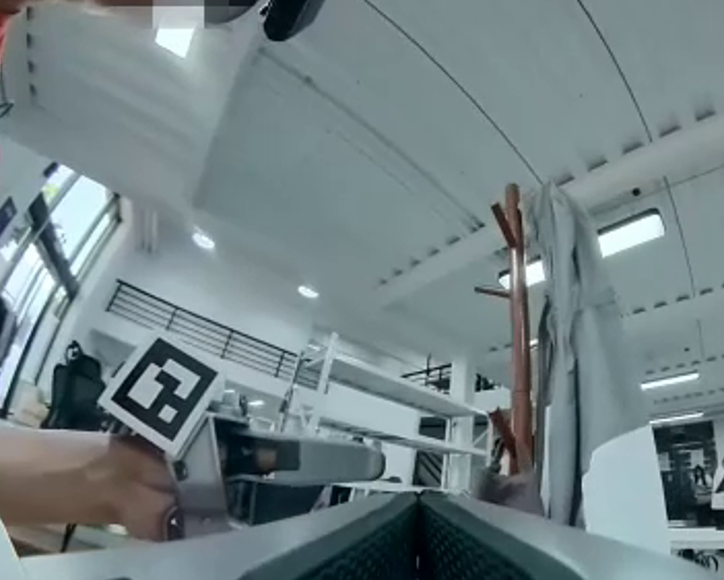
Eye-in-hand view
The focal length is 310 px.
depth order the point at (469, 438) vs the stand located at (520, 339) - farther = point at (469, 438)
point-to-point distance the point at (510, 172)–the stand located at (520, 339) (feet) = 5.6
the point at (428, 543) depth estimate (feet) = 0.3
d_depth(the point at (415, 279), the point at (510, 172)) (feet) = 3.2
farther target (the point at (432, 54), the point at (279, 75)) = point at (279, 75)
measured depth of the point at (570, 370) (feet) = 1.1
